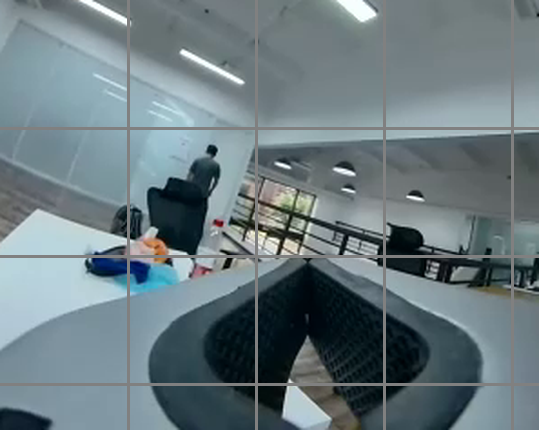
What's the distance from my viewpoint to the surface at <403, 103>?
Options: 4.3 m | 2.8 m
2.8 m

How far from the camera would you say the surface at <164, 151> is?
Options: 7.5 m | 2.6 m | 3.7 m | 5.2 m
5.2 m

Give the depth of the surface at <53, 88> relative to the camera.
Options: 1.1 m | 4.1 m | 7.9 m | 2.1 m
4.1 m

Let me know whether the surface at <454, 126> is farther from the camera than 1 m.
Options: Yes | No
Yes

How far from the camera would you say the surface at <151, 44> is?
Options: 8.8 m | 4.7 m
4.7 m

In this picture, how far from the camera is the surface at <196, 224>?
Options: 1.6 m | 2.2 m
2.2 m

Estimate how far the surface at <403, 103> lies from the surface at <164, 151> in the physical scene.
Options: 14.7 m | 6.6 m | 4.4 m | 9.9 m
4.4 m

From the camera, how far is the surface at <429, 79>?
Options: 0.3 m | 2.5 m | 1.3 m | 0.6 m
2.5 m

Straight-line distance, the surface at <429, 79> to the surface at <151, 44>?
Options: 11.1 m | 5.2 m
5.2 m

